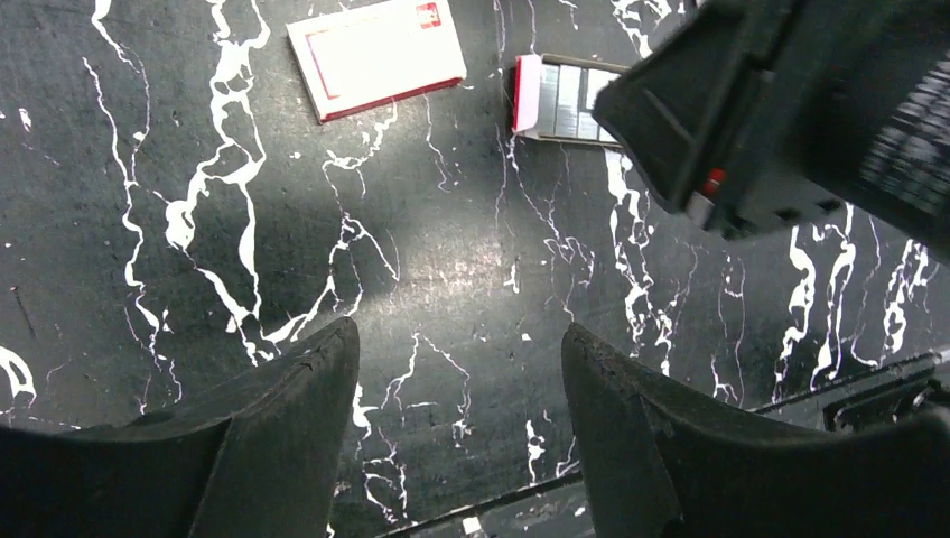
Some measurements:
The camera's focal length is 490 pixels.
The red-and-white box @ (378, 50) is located one hundred twenty-nine millimetres from the end effector's fingertips.
